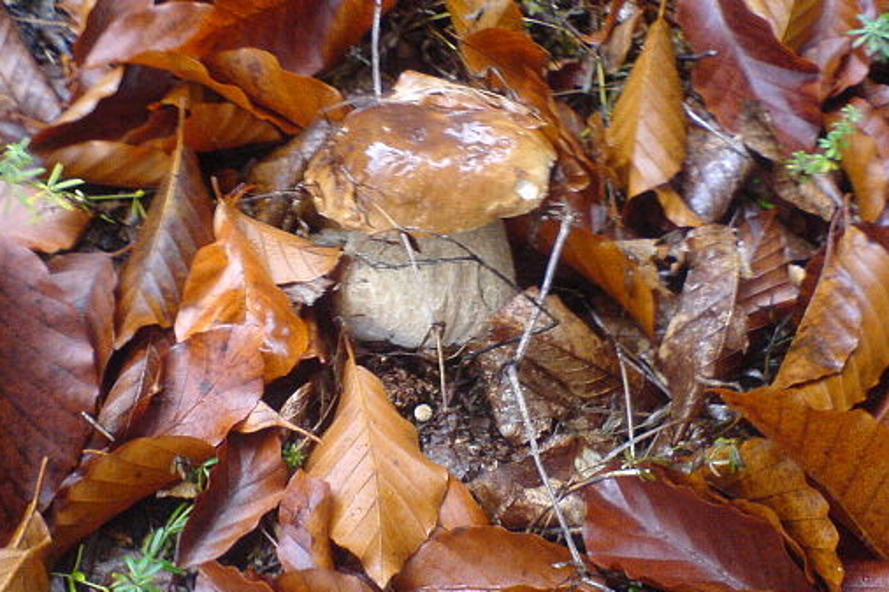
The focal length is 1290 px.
Input: How long is the beech leaf at (376, 478) in reality?
Output: about 6.7 cm
Input: What's the minimum gripper opening that fits around the mushroom at (429, 206)?
Output: about 8.5 cm
Input: Let me know the length of the mushroom cap at (431, 166).
Output: about 7.8 cm
Input: How much distance lies between the mushroom stem at (424, 285) and the curled dry leaf at (16, 385), point to point?
Output: about 14.3 cm
Input: Hey, how wide's the beech leaf at (376, 478)?
Output: about 4.0 cm
